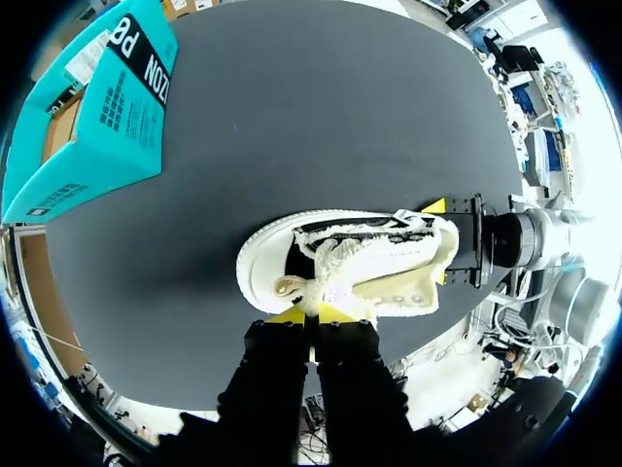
Of the spot at pixel 436,153 and the spot at pixel 194,88, the one farther from the camera is the spot at pixel 436,153.
The distance from the camera to the spot at pixel 232,116 is 20 cm.
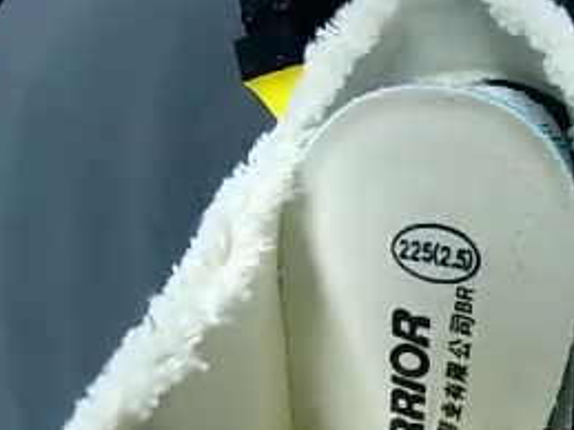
Of the spot at pixel 134,29 and the insole @ 433,309, the one farther from the camera is the spot at pixel 134,29.
The distance from the camera to the spot at pixel 515,322 is 7 cm.
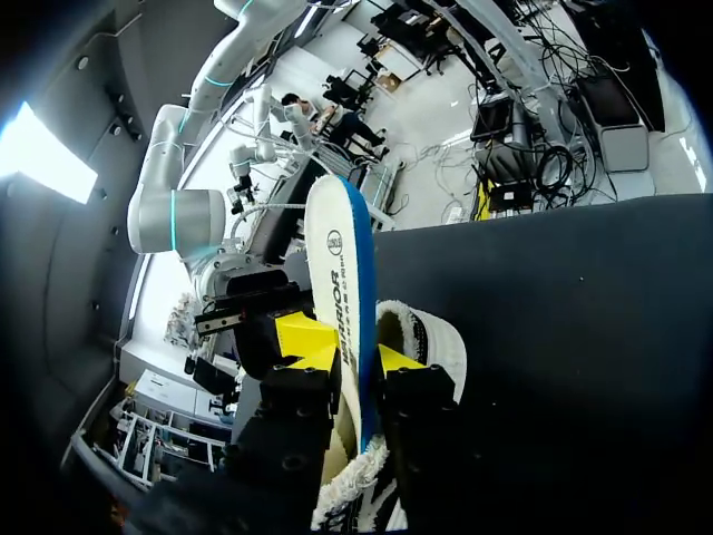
Of the spot at pixel 254,126 and the spot at pixel 251,304, the one farther from the camera is the spot at pixel 254,126.
The distance from the camera to the insole @ 335,251 is 12 cm.
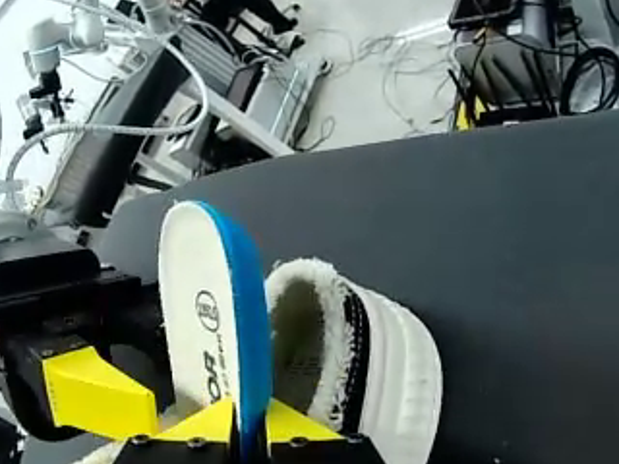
Of the blue-edged insole @ 219,312 and the spot at pixel 482,118, the one farther from the camera is the spot at pixel 482,118.
The distance from the camera to the spot at pixel 186,356 is 13 cm.
